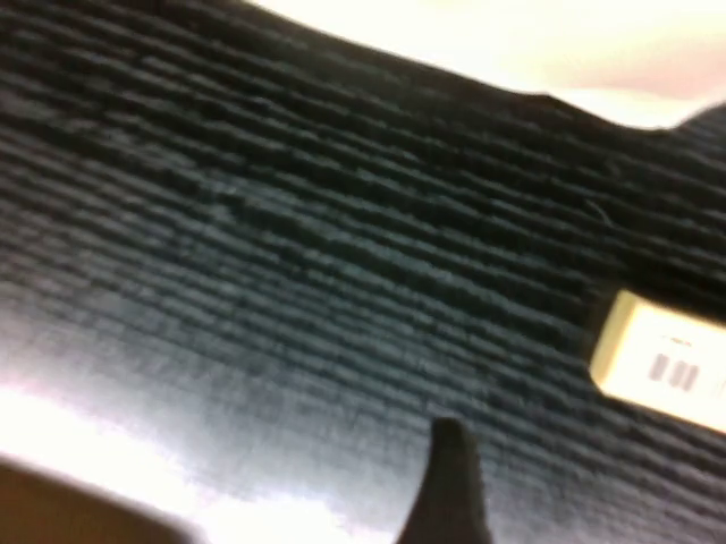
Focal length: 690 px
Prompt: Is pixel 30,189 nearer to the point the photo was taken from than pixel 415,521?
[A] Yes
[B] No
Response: [B] No

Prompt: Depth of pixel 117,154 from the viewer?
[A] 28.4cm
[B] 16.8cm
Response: [B] 16.8cm

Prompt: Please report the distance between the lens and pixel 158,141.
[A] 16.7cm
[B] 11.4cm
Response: [A] 16.7cm

